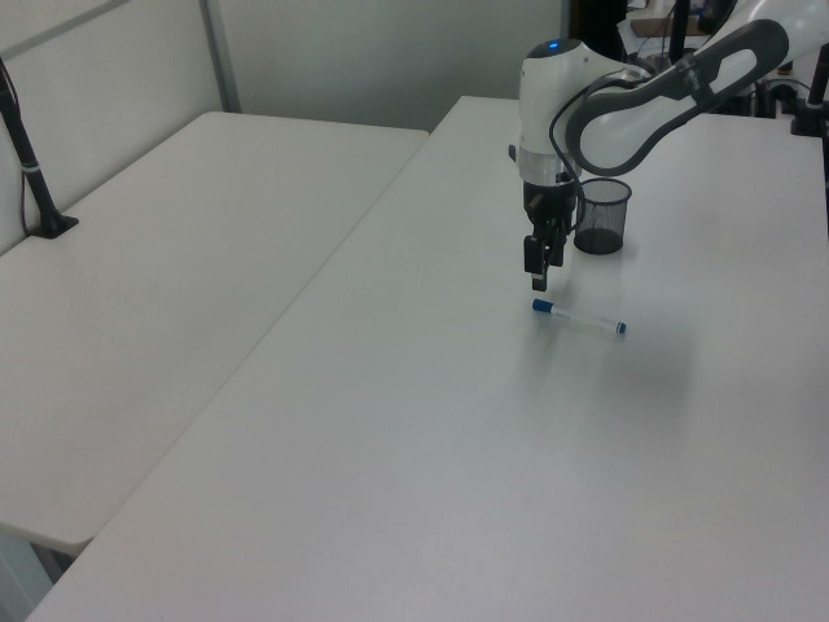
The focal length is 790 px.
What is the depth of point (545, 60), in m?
0.979
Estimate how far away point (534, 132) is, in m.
1.037
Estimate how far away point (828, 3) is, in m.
0.829
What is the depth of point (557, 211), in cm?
109.6
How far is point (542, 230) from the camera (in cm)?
111.7
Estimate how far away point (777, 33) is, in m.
0.836
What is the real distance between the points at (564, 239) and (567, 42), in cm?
30.7
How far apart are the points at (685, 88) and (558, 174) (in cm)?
22.0
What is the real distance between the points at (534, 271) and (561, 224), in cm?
8.5
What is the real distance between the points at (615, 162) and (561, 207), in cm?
17.1
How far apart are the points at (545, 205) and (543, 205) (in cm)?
0.4
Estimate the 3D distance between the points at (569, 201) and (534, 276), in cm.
12.3
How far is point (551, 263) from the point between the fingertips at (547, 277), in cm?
3.7
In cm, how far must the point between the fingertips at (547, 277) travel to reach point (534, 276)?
5.8
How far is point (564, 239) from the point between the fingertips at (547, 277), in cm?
6.4
